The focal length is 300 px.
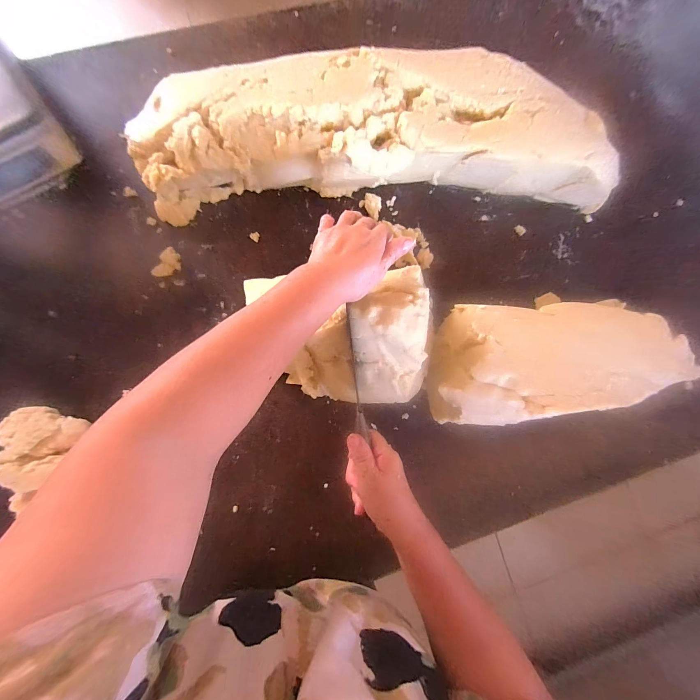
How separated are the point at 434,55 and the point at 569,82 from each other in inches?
15.07

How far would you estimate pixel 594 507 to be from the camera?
1.42 m

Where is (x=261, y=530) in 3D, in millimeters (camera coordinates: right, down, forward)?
(-145, 296, 500)

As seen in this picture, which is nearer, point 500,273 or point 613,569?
point 500,273

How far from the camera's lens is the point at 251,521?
50.0 centimetres

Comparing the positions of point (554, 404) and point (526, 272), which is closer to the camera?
point (554, 404)

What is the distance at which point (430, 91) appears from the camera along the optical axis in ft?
1.61

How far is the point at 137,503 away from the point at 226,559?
383 millimetres

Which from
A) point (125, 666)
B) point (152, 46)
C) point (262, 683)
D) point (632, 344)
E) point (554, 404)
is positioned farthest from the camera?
point (152, 46)

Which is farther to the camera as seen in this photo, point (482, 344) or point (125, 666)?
point (482, 344)

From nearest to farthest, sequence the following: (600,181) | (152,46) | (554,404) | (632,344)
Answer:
(554,404) → (632,344) → (600,181) → (152,46)

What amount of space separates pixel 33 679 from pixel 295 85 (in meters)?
0.63

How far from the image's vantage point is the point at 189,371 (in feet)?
0.73

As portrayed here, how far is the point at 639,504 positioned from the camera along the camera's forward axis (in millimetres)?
1316

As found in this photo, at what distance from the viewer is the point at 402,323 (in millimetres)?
379

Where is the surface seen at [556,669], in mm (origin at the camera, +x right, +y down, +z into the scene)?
(747, 1155, 1099)

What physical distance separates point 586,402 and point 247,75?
69.9 centimetres

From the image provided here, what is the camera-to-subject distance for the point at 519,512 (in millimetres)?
533

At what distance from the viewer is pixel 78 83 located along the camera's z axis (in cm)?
59.0

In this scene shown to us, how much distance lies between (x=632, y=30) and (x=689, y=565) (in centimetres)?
165.7

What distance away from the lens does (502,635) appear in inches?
12.11

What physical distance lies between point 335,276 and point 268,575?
47.7 cm

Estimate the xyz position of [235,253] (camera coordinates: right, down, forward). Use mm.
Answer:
(-225, -190, 597)
